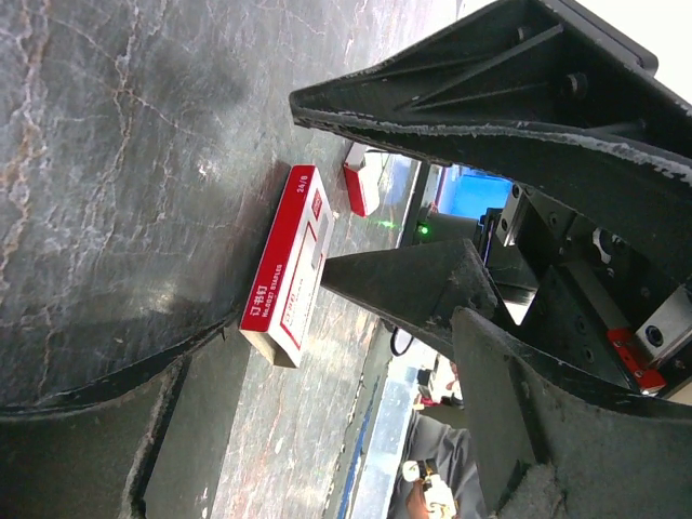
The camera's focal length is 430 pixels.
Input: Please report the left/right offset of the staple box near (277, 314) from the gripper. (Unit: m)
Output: From here, 0.022m left.
